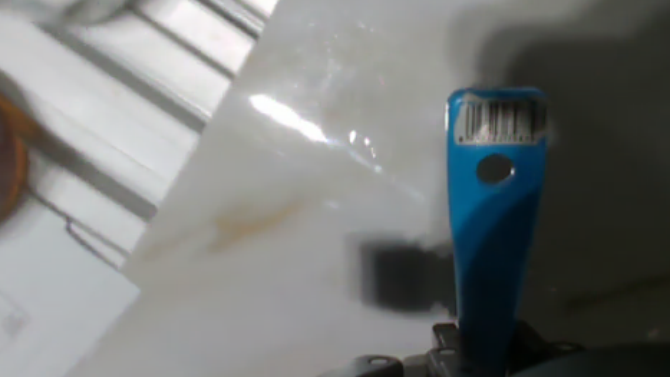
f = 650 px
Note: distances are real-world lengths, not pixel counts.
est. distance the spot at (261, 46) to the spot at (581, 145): 0.133 m
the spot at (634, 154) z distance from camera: 0.253 m
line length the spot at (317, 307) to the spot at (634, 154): 0.144 m
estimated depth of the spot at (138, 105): 0.268 m
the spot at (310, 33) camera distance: 0.256 m
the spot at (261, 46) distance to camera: 0.259 m
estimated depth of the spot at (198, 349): 0.284 m
